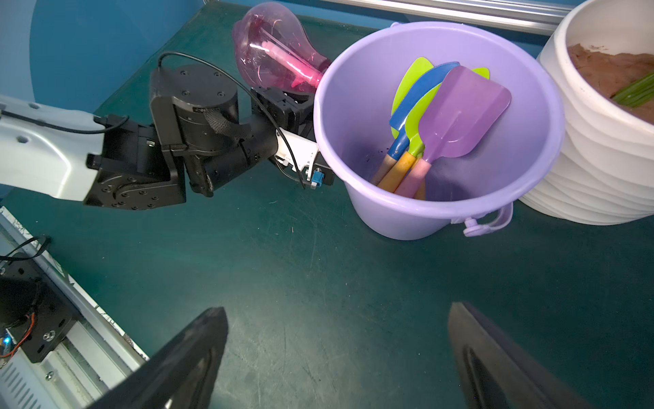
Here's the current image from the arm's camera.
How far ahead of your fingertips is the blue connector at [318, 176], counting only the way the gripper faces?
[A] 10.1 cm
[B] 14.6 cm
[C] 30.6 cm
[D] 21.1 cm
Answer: D
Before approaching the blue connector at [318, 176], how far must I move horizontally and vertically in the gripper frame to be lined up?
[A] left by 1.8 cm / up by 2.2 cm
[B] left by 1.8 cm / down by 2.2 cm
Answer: B
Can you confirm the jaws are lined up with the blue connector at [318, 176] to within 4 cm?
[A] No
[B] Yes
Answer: B
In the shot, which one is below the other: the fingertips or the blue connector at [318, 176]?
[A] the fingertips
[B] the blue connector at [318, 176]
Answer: A
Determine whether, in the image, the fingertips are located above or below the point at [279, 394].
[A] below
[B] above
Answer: B
